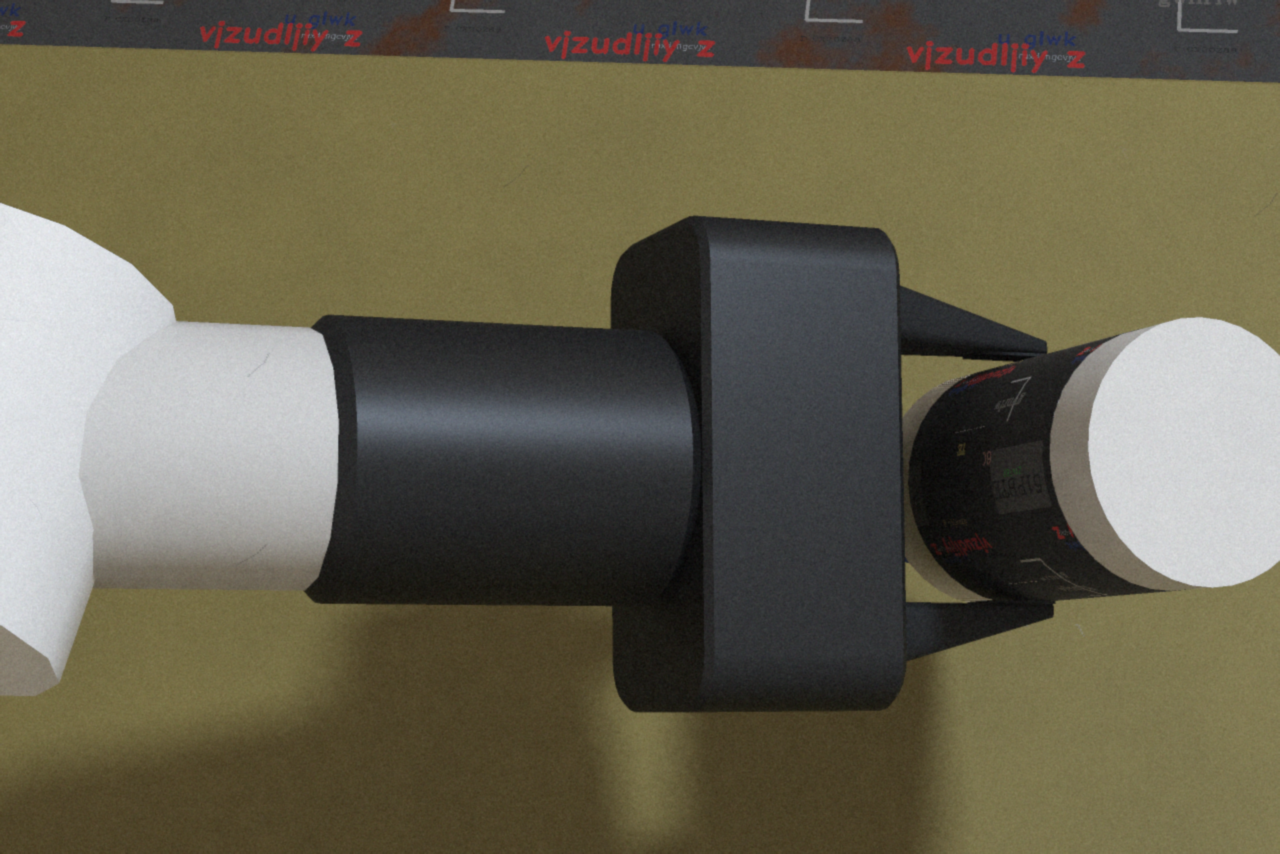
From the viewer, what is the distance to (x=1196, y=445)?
50.0 centimetres

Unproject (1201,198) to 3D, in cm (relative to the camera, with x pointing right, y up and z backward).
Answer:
(15.8, 6.4, -70.1)

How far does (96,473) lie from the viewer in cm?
46.1

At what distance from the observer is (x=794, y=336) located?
512mm

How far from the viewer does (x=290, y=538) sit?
479mm

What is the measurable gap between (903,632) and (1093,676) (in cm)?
14.6

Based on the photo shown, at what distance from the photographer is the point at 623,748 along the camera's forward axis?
65.1cm

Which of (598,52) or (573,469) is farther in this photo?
(598,52)

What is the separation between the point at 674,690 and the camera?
20.21 inches

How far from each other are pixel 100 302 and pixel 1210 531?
0.222 metres

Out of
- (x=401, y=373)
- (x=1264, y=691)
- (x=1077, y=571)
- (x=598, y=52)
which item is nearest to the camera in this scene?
(x=401, y=373)

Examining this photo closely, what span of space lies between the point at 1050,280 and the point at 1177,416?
0.658ft

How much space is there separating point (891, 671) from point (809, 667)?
0.019 metres

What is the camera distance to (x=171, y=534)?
1.543 feet

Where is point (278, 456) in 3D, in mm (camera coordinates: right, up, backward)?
(-69, -6, -474)

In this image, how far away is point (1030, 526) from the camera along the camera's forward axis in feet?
1.699
